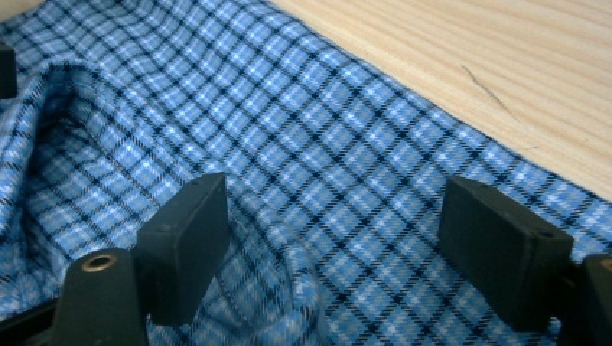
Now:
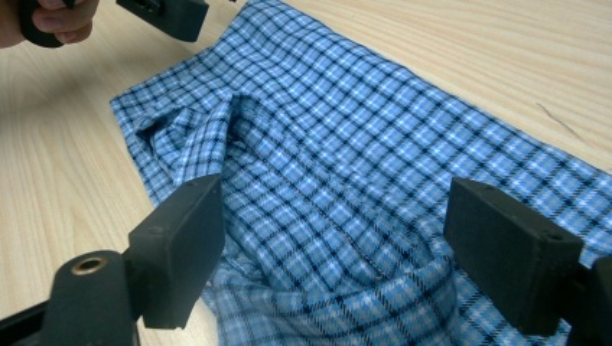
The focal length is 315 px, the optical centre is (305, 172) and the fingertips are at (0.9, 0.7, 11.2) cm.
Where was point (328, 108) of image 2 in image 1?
[202, 80]
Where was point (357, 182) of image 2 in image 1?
[231, 189]
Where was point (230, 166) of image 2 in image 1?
[60, 166]
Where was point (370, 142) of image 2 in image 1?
[248, 126]
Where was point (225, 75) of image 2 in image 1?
[71, 36]
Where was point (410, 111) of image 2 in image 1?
[299, 82]
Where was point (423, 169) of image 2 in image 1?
[311, 163]
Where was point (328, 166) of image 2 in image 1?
[194, 164]
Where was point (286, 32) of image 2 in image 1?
out of view
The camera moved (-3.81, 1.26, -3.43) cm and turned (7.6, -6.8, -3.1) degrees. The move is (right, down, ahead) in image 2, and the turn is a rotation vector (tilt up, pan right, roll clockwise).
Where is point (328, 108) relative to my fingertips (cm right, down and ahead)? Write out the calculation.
Same point in image 1: (202, 80)
Lens distortion: small
Without the rotation = (202, 80) rotated by (-7.6, 6.8, 3.1) degrees = (248, 122)
Shift in x = 248 − 328 = -80 px
Pixels from centre = 248 − 305 = -57 px
Depth = (focal length × move right − pixels from centre × move ahead) / shift = (315 × (-3.81) − (-57) × (-3.43)) / (-80) = (-1200.15 − 195.51) / (-80) = -1395.66 / (-80) = 17.4 cm
Right of the camera = (x − centre x) × depth / focal length = (328 − 305) × 17.4 / 315 = 1.3 cm
Down from the camera = (y − centre y) × depth / focal length = (108 − 172) × 17.4 / 315 = -3.5 cm
Offset = (right, down, depth) − fingertips = (1.3, -3.5, 17.4) − (0.9, 0.7, 11.2) = (0.4, -4.2, 6.2) cm
Between the fingers? no
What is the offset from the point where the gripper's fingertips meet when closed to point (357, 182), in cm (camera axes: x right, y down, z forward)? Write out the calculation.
Same point in image 1: (231, 189)
Lens distortion: small
Without the rotation = (231, 189) rotated by (-7.6, 6.8, 3.1) degrees = (267, 228)
Shift in x = 267 − 357 = -90 px
Pixels from centre = 267 − 305 = -38 px
Depth = (focal length × move right − pixels from centre × move ahead) / shift = (315 × (-3.81) − (-38) × (-3.43)) / (-90) = (-1200.15 − 130.34) / (-90) = -1330.49 / (-90) = 14.8 cm
Right of the camera = (x − centre x) × depth / focal length = (357 − 305) × 14.8 / 315 = 2.4 cm
Down from the camera = (y − centre y) × depth / focal length = (182 − 172) × 14.8 / 315 = 0.5 cm
Offset = (right, down, depth) − fingertips = (2.4, 0.5, 14.8) − (0.9, 0.7, 11.2) = (1.5, -0.2, 3.6) cm
Between the fingers? no
